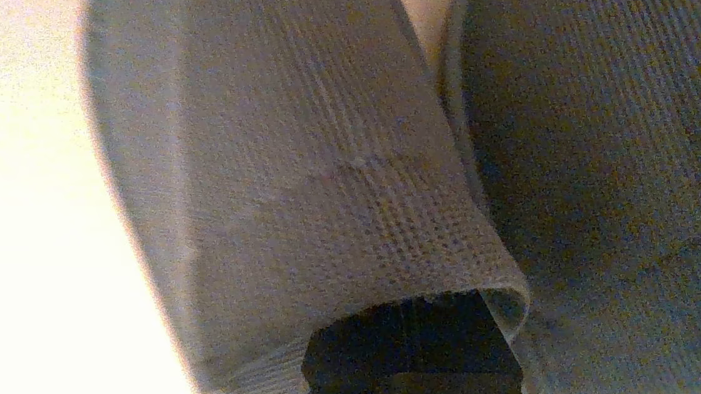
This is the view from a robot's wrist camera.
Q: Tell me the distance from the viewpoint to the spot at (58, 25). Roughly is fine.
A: 6 inches
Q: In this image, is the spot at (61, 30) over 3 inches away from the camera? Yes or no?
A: yes
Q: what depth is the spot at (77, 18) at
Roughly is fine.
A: 6 inches
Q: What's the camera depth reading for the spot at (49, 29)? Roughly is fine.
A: 6 inches
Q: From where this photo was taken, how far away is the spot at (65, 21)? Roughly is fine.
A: 6 inches
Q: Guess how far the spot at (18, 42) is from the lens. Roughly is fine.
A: 6 inches
